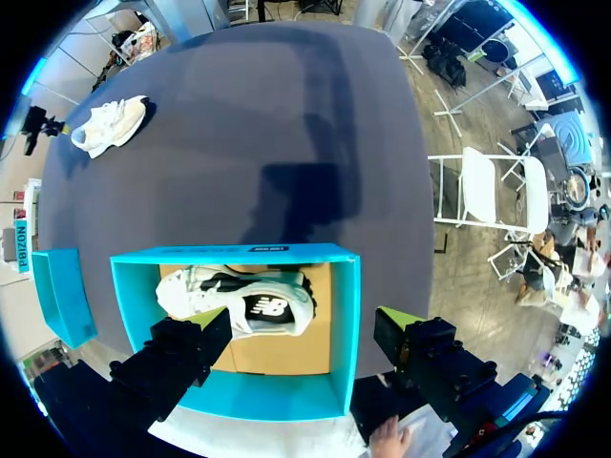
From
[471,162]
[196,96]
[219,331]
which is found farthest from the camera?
[471,162]

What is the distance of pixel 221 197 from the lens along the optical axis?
351mm

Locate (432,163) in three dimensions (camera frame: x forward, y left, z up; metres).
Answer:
(1.145, -0.903, 0.492)

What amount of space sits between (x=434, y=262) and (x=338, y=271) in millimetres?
1263

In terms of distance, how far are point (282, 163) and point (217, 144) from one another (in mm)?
140

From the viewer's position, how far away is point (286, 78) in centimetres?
34.7

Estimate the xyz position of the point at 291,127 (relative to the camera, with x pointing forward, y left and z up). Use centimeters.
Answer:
(35.3, 2.4, 20.7)

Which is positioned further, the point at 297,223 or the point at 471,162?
the point at 471,162

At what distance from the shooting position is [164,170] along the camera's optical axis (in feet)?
1.11

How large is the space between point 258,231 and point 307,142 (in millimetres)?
191

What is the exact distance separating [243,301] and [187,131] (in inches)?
14.37

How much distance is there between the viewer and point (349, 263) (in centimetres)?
24.5

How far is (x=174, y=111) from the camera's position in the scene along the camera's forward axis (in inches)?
13.12

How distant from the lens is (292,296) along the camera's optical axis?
0.27 m

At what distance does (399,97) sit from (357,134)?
17.6 cm

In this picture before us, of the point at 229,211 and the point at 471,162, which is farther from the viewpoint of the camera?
the point at 471,162

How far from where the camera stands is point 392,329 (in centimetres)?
9.5

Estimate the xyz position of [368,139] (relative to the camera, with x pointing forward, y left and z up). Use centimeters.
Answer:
(36.4, -13.2, 19.1)

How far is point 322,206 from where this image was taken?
0.36 m

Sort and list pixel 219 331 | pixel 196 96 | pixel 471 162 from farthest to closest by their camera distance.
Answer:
1. pixel 471 162
2. pixel 196 96
3. pixel 219 331

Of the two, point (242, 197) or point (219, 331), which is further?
point (242, 197)

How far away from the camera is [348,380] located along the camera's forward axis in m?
0.24

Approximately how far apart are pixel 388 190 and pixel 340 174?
0.10 meters
